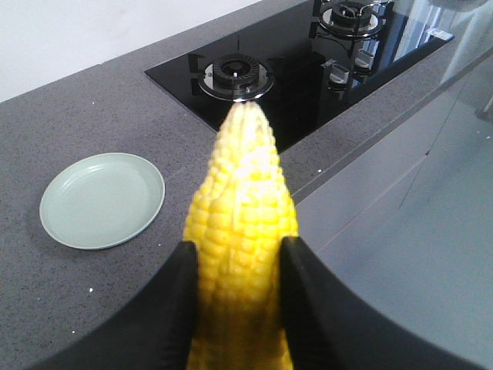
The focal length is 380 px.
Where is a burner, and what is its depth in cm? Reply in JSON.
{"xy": [235, 77], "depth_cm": 83.4}
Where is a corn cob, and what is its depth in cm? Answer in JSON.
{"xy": [242, 212], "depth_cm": 11.3}
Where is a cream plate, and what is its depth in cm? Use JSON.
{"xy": [105, 198], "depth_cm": 64.4}
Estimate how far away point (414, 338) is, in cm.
6.7
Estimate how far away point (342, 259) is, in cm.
133.5
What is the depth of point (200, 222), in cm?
11.7
